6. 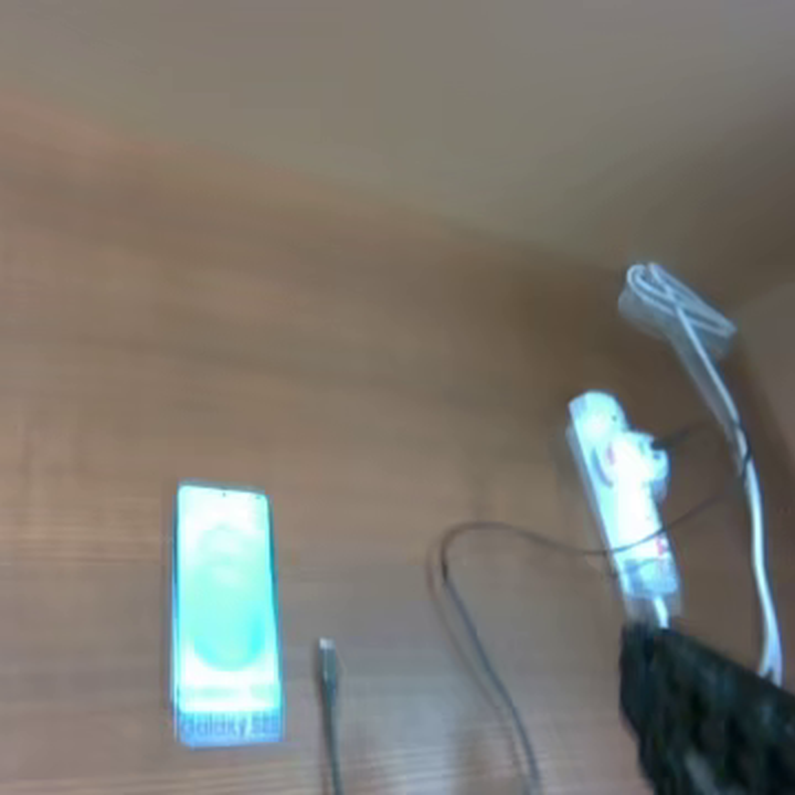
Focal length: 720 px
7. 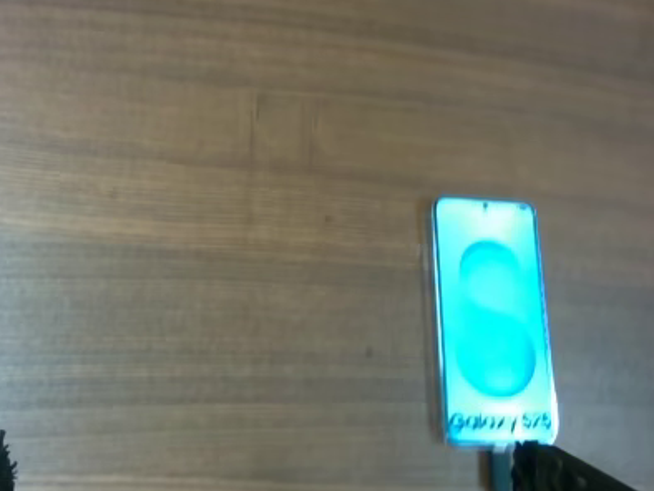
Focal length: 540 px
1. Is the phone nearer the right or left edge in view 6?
left
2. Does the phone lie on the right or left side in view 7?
right
